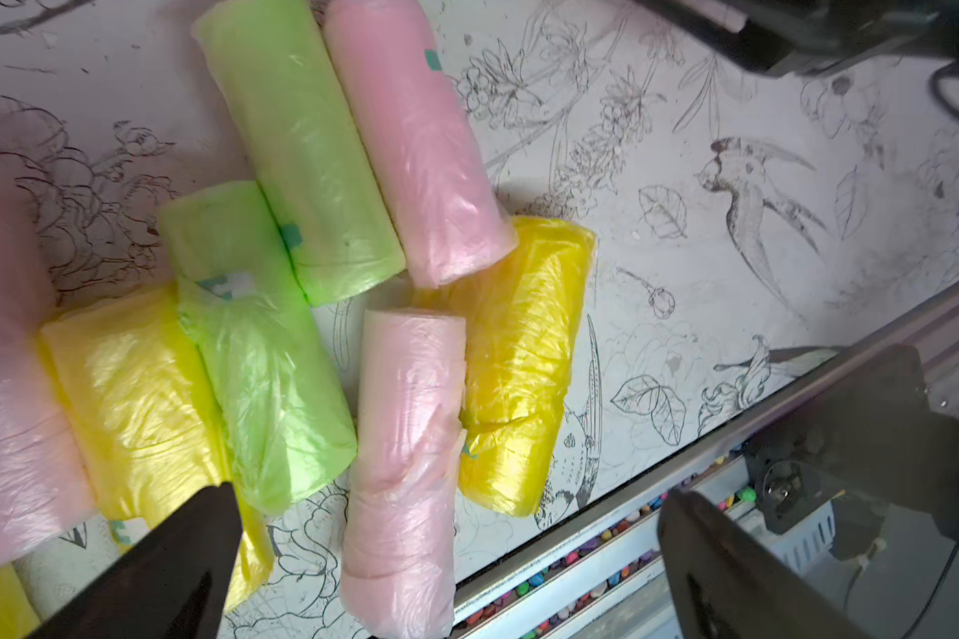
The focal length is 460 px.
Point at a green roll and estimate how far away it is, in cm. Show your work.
Location: (257, 34)
Edge pixels: (252, 163), (353, 121)
Size in pixels = sqrt((353 - 252)^2 + (163 - 121)^2) = 109 px
Physical size: about 4.9 cm
Depth = focal length * physical size / size in pixels = 460 * 4.9 / 109 = 20.7 cm
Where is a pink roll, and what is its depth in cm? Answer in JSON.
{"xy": [454, 232], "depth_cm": 22.7}
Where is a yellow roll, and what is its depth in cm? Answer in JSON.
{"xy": [518, 303], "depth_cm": 24.0}
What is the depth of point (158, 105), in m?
0.225
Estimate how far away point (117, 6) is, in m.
0.220
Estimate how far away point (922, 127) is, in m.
0.418
